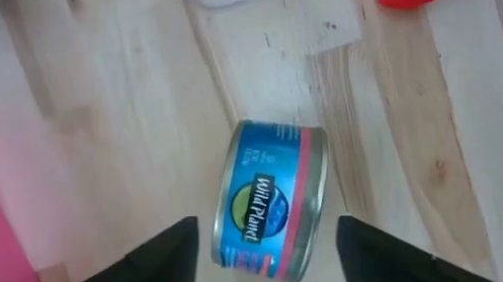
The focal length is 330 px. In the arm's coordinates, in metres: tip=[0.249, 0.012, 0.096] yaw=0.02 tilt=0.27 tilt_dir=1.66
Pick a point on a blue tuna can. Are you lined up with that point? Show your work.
Blue tuna can: at (267, 217)
Where the gripper would land: (265, 210)
Gap right in the picture ≈ 0.001 m
Gap up in the picture ≈ -0.003 m
Picture right, in the arm's axes = (cos(yaw), sin(yaw)) = (cos(0.02), sin(0.02)) = (1.000, 0.020)
Picture up, in the arm's axes = (-sin(yaw), cos(yaw)) = (-0.020, 1.000)
Move = gap right · picture right + gap up · picture up = 0.001 · (1.000, 0.020) + (-0.003) · (-0.020, 1.000) = (0.001, -0.003) m
Goal = tip + move = (0.249, 0.012) + (0.001, -0.003) = (0.250, 0.009) m
Distance to move = √(0.001² + (-0.003)²) = 0.003 m
Lined up (within 0.02 m)? 0.003 < 0.02, so yes
